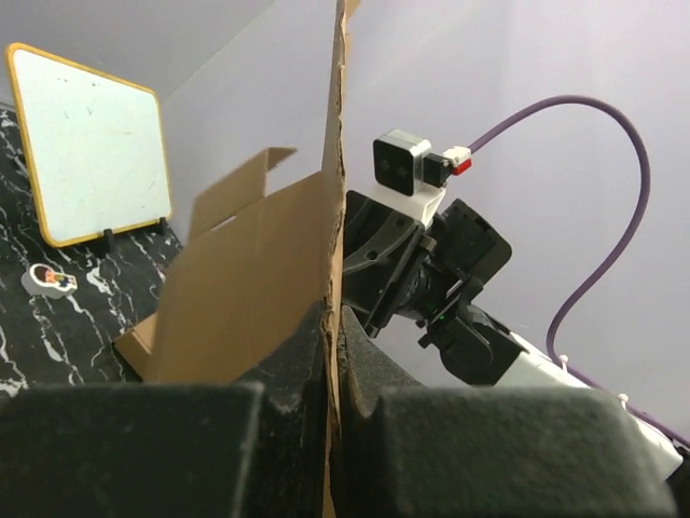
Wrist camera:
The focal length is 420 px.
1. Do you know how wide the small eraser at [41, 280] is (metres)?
0.030
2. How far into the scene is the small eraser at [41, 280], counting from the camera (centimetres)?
43.5
